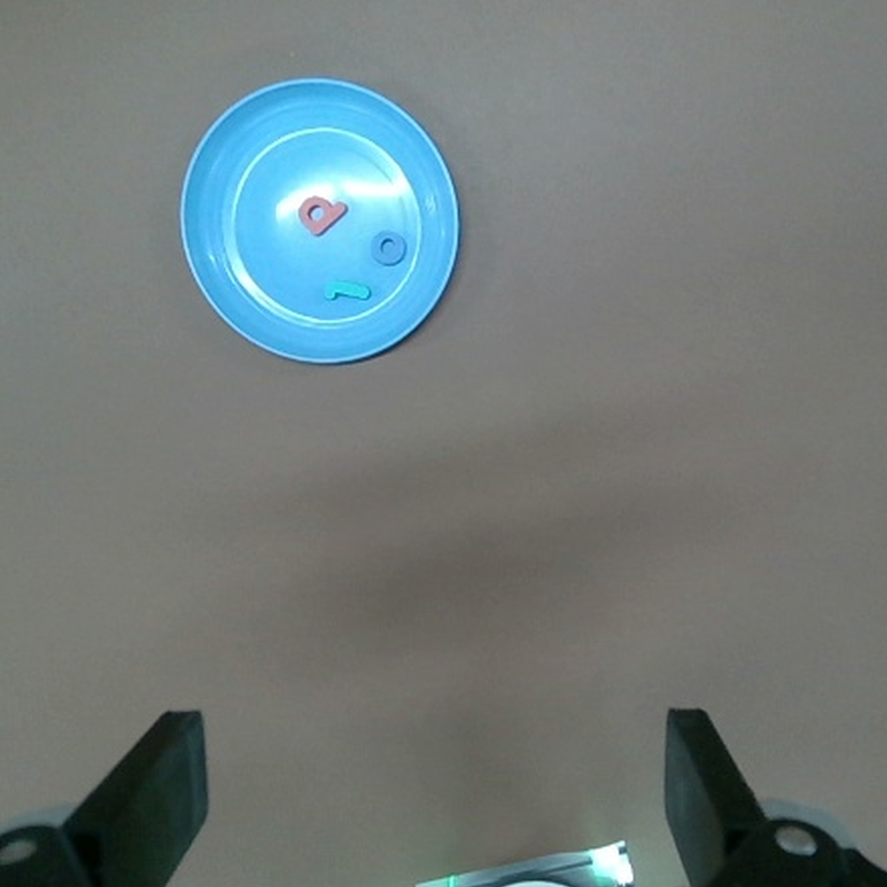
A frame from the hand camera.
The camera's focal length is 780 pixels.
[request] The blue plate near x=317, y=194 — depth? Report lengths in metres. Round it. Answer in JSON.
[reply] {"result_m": 0.57}
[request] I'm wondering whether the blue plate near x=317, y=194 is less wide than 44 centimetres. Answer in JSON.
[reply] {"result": true}
